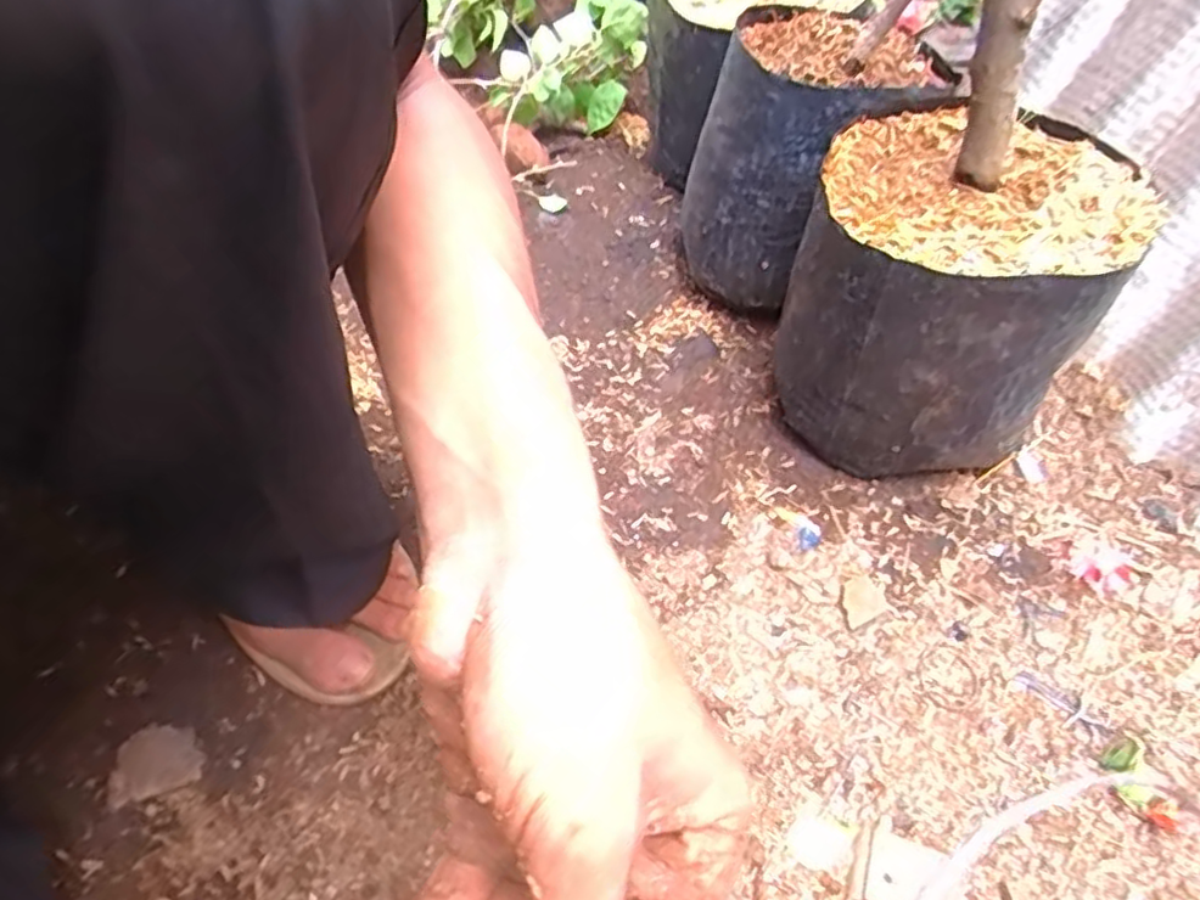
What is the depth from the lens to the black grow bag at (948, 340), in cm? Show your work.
Opposite edges: (797, 248), (1095, 328)
Real span parallel to the image plane ≈ 18.4 cm
Span in the image = sqrt((1095 - 797)^2 + (328 - 248)^2) = 309 px
Focal length ≈ 770 px
Depth = focal length * real span / span in the image = 770 * 18.4 / 309 = 45.9 cm
